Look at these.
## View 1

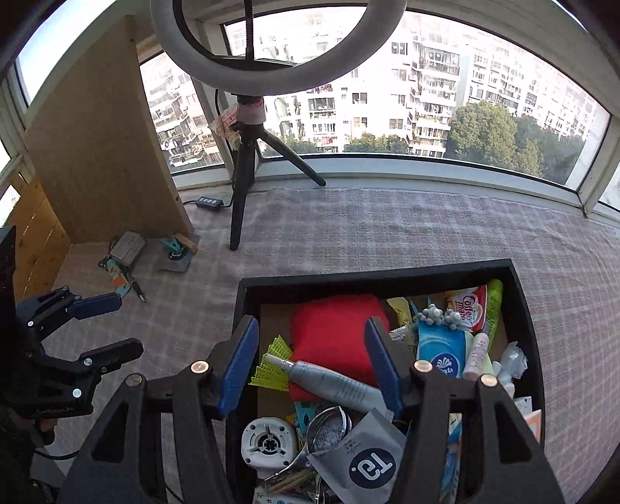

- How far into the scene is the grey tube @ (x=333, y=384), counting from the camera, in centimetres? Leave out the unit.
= 17.8
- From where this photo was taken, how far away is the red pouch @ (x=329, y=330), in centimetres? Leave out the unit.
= 22.1
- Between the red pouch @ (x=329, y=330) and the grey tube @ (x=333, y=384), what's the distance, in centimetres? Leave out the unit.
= 5.6
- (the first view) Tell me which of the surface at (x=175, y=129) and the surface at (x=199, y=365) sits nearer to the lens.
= surface at (x=199, y=365)
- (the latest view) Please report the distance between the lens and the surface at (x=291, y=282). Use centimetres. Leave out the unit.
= 25.7
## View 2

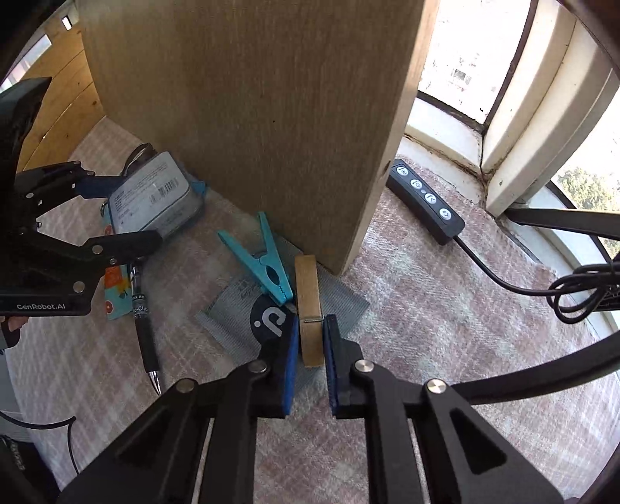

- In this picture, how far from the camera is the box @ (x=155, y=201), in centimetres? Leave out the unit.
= 13.0
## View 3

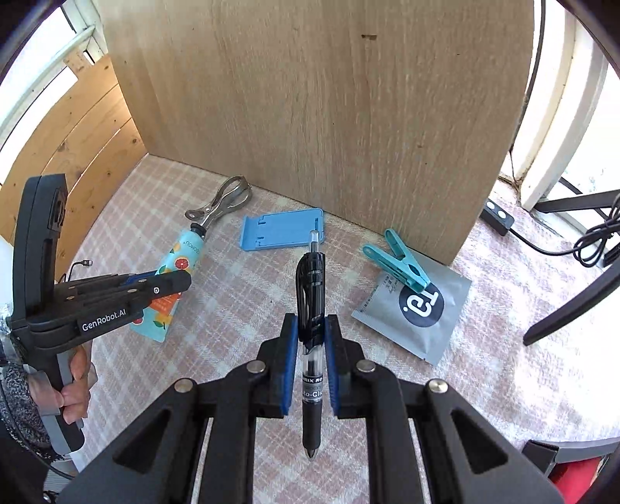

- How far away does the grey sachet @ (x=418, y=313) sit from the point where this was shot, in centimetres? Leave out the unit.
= 15.8
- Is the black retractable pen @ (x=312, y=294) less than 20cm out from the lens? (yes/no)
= Yes
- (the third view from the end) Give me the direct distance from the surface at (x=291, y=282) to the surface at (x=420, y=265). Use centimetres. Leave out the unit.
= 17.7
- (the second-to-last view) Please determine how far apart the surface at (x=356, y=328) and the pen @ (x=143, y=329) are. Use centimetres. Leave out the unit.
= 13.7
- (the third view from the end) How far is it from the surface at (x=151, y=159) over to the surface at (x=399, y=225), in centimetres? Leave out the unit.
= 39.3
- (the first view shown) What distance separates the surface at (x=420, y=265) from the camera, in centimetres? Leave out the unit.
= 30.1
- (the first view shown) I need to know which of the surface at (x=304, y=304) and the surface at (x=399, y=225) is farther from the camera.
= surface at (x=399, y=225)
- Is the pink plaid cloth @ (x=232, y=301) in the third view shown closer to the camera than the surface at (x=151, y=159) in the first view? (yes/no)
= Yes
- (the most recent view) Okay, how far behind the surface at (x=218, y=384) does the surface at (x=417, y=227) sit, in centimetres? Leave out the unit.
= 9.0
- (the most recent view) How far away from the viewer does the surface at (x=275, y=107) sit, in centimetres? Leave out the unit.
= 15.2
